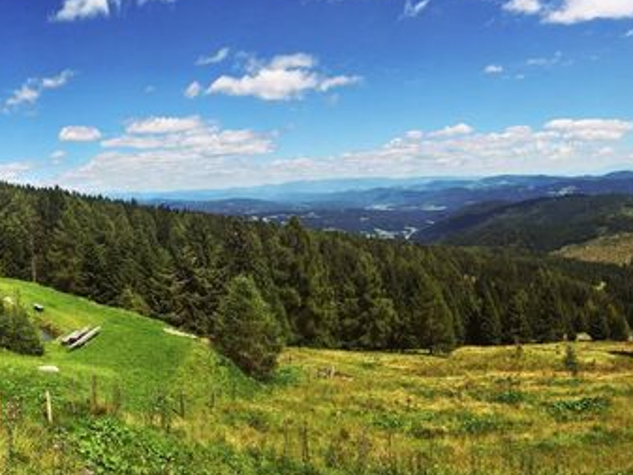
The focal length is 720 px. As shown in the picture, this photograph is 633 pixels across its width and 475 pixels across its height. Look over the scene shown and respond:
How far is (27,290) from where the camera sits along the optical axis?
77459 millimetres

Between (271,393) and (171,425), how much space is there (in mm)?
18034

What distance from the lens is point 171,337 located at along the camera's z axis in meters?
52.1

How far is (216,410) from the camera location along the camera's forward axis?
31.6m

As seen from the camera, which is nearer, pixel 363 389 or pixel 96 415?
pixel 96 415

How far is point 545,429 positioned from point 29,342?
33.4 m

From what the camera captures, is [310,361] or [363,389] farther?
[310,361]

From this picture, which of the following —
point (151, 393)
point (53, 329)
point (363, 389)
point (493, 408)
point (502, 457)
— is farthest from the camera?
point (53, 329)

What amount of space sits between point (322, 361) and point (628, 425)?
40644 millimetres

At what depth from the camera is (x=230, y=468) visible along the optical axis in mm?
21211

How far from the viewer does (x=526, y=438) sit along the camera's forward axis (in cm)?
2945

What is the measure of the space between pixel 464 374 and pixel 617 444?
33.9 m

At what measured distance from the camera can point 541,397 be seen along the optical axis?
41939 mm

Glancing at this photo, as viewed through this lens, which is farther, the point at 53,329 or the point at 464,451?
the point at 53,329

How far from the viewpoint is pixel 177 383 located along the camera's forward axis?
122ft

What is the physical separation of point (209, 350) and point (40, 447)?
28.5 metres

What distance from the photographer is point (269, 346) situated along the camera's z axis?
46.7 meters

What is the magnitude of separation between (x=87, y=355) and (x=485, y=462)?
29.3 metres

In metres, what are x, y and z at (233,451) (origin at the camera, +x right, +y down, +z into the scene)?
(-2.35, 6.51, 22.87)

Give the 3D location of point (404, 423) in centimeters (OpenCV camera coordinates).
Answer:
(424, 875, 3370)

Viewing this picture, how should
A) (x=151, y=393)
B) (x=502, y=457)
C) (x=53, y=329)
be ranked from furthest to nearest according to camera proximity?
1. (x=53, y=329)
2. (x=151, y=393)
3. (x=502, y=457)

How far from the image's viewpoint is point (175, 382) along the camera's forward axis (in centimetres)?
3744

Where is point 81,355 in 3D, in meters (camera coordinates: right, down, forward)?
(-13.58, 7.09, 46.96)
